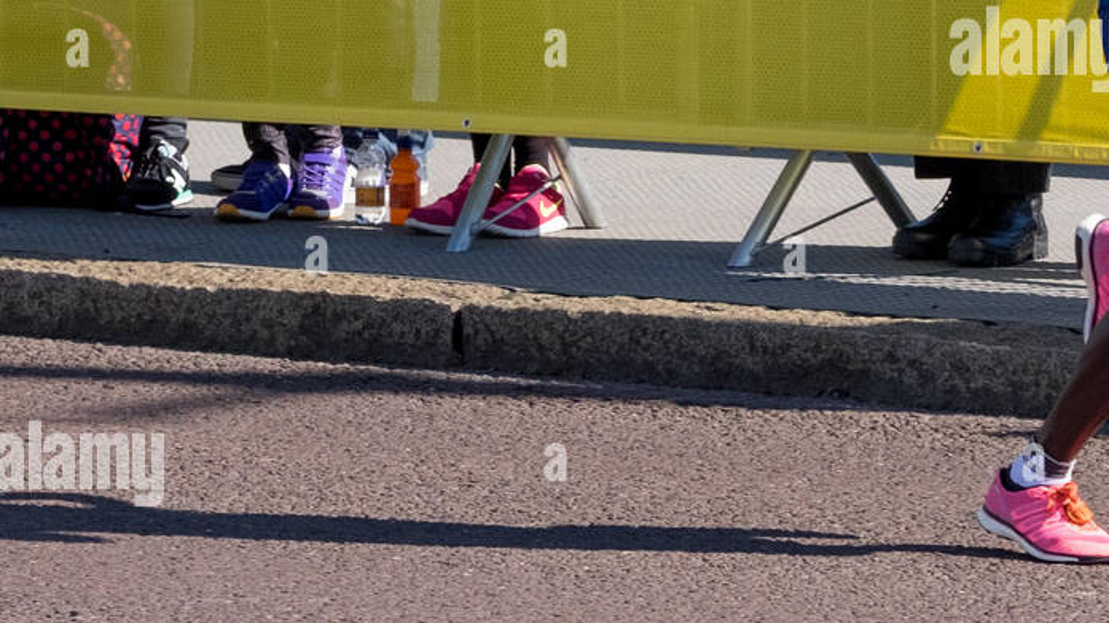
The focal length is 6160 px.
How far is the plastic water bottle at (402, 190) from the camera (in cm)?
1637.5
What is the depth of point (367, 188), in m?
16.77
